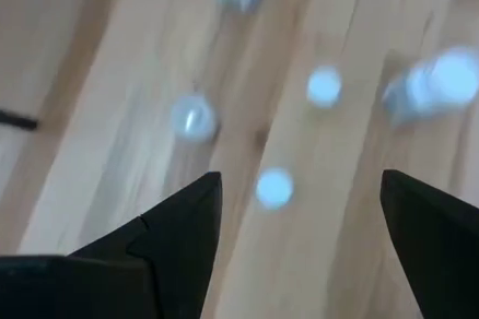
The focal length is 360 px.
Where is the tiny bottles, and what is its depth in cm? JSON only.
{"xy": [273, 188], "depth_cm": 26.2}
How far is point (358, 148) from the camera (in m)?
0.34
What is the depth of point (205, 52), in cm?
33.5
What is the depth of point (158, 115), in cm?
32.4
